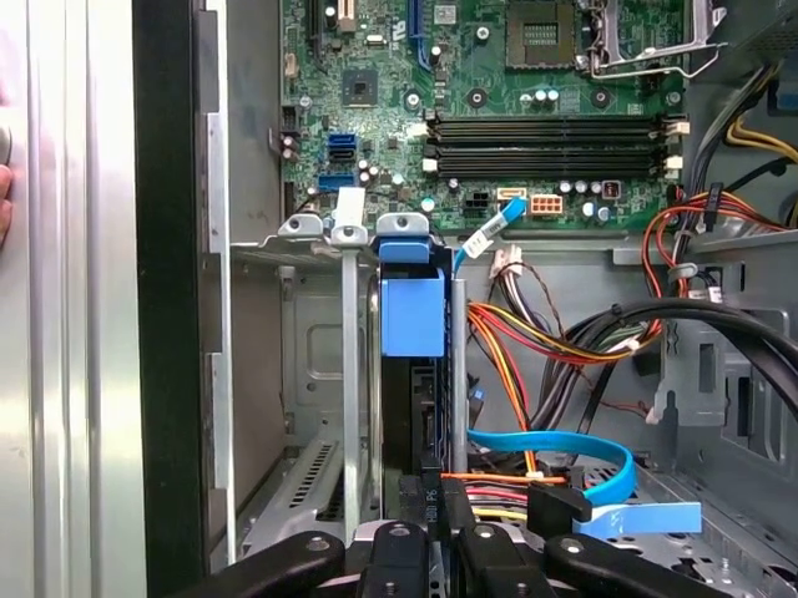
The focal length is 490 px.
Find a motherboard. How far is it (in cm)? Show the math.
Pixel: (450, 106)
Opposite edges: (283, 117), (672, 117)
Size in the image = 672 − 283 = 389 px
Actual size ≈ 23.1 cm
Distance from the camera = focal length × actual size / size in the image = 490 × 23.1 / 389 = 29.1 cm
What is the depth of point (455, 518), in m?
0.122
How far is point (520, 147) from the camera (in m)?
0.296
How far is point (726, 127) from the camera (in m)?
0.279
